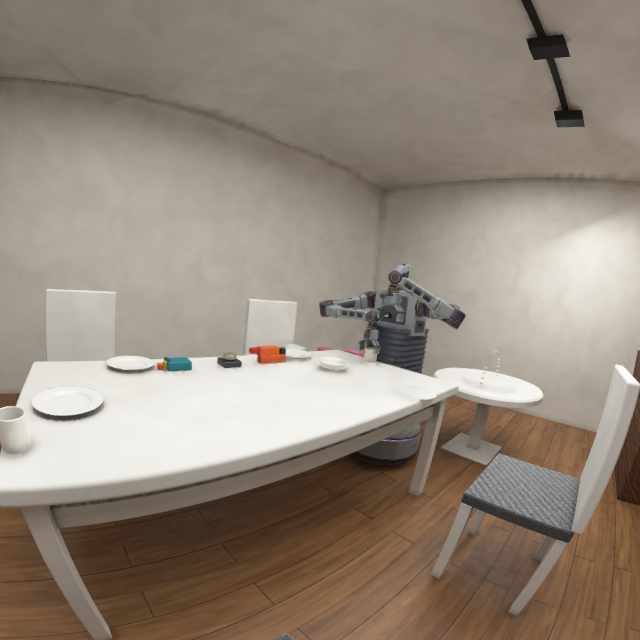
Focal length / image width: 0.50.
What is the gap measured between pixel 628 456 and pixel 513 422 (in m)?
1.555

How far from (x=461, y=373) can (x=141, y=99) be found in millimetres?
4064

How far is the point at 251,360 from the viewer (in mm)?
1748

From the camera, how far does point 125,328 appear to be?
2.703m

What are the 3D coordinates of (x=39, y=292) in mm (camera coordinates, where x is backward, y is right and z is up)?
(-2063, -2519, 247)

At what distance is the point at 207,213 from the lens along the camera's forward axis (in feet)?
10.189

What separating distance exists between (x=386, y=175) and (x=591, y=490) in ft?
14.938

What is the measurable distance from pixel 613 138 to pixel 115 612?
4.556m

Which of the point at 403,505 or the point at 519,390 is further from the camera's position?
the point at 519,390

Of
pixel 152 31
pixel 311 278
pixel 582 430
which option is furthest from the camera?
pixel 311 278

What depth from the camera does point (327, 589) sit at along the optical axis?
38.49 inches

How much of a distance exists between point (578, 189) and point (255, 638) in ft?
15.647

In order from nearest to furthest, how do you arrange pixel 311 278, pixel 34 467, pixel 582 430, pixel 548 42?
pixel 34 467 < pixel 548 42 < pixel 582 430 < pixel 311 278

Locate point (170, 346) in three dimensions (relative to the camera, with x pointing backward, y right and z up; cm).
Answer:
(-305.6, -155.8, -27.6)

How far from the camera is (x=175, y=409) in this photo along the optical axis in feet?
3.112

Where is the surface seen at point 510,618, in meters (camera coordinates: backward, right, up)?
(-0.711, 0.778, -1.220)

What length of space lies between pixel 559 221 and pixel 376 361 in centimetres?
305.7

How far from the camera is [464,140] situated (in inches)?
110.22

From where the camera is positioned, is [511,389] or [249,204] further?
[249,204]

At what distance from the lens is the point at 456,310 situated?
159.7 centimetres

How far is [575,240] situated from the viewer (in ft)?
9.298

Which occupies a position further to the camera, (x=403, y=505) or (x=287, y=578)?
(x=403, y=505)

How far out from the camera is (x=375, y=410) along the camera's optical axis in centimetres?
118.6
